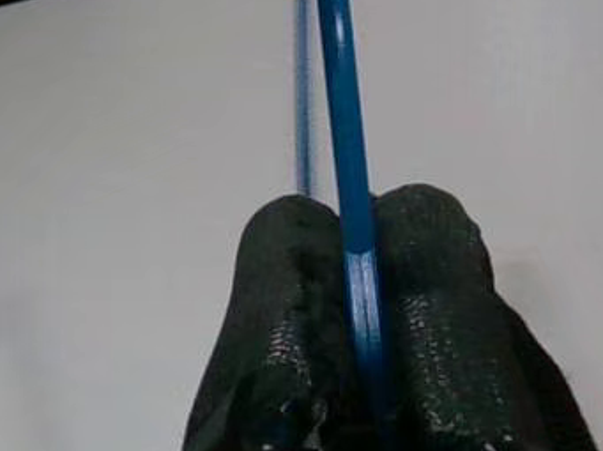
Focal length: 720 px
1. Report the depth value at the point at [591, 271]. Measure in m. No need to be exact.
The camera is 0.22 meters from the point at [591, 271].
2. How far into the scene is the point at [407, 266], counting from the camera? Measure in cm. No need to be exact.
About 8 centimeters from the camera.
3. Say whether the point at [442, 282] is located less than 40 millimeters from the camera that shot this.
No
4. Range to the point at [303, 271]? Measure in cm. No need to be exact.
Roughly 7 centimeters from the viewpoint.
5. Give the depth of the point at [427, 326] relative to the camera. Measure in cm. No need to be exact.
Depth: 7 centimeters.
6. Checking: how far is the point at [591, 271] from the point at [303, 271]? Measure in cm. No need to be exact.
Straight line: 17 centimeters.
